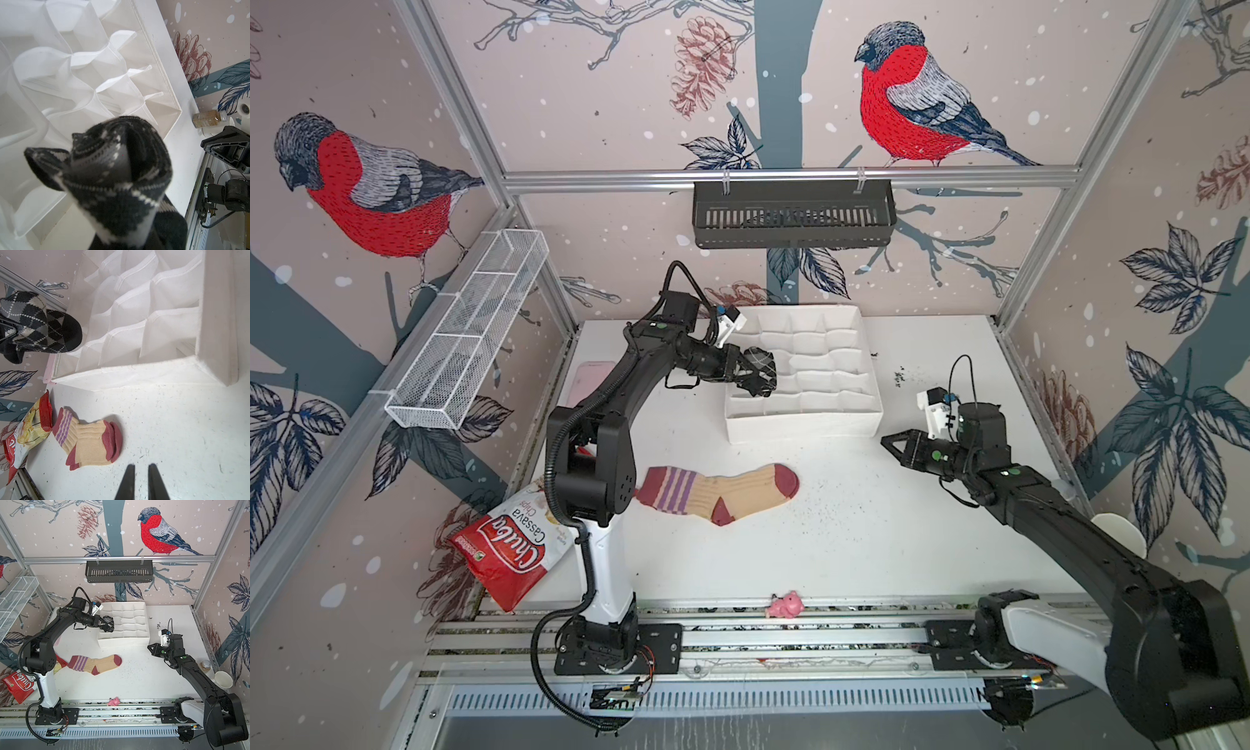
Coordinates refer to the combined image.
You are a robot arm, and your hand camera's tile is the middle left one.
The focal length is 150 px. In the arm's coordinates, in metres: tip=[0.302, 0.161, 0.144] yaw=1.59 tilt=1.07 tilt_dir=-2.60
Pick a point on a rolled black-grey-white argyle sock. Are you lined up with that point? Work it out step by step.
Rolled black-grey-white argyle sock: at (37, 323)
Going straight down, the gripper lands at: (211, 461)
Gap right in the picture: about -0.167 m
Gap up in the picture: about 0.182 m
Picture right, in the arm's axes = (cos(yaw), sin(yaw)) = (cos(1.59), sin(1.59)) = (-0.019, 1.000)
Picture up, in the arm's axes = (-sin(yaw), cos(yaw)) = (-1.000, -0.019)
Move = gap right * picture right + gap up * picture up = -0.167 * (-0.019, 1.000) + 0.182 * (-1.000, -0.019) = (-0.179, -0.170) m
Target = tip + move = (0.302, 0.161) + (-0.179, -0.170) = (0.123, -0.009) m
Distance to move = sqrt((-0.179)^2 + (-0.170)^2) = 0.247 m
Lined up (within 0.02 m)? 0.247 >= 0.02, so no
